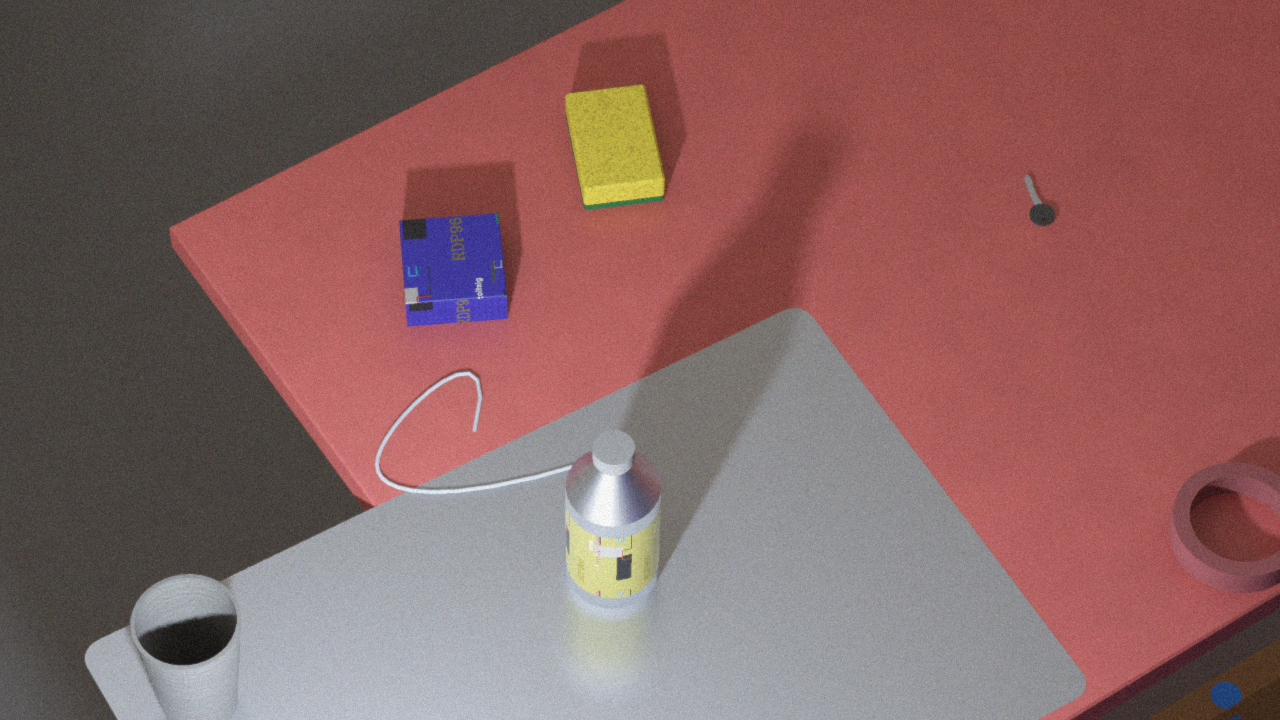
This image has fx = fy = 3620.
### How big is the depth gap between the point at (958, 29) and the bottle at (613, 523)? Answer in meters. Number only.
0.42

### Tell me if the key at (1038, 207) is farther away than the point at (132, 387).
no

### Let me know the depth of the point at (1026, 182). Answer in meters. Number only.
2.91

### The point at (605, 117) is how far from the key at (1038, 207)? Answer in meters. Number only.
0.35

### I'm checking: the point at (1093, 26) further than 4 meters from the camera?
no

